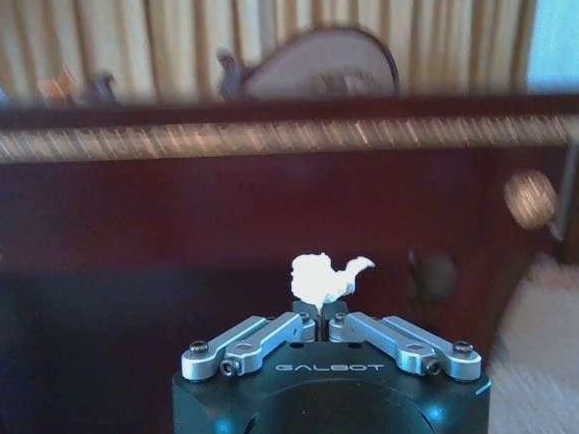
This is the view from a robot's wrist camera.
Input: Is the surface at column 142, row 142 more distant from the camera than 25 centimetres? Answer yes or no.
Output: Yes.
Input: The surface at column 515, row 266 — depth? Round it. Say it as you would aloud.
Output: Forty centimetres.
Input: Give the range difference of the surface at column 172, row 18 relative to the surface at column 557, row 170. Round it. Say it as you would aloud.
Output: One hundred eighty-nine centimetres.
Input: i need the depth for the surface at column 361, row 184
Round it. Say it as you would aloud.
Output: Thirty-four centimetres.
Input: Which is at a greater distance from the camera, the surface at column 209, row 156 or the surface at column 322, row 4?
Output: The surface at column 322, row 4.
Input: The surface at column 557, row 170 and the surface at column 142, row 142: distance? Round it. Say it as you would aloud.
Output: Thirty-six centimetres.
